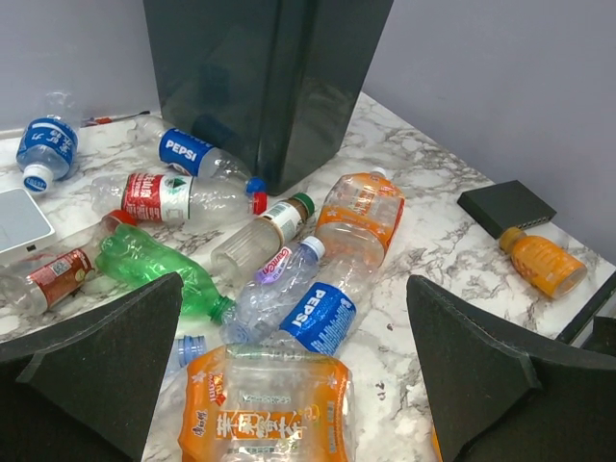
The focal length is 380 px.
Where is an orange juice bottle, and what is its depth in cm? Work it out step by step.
Pixel: (554, 271)
Edge pixels: (526, 279), (553, 242)
Size in the image = sqrt((553 - 526)^2 + (279 - 242)^2) = 46 px
Physical size: about 6.7 cm
Depth = focal length * physical size / size in the image = 380 * 6.7 / 46 = 55.3 cm
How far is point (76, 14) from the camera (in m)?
0.560
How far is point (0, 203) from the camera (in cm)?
45.9
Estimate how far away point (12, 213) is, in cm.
45.2
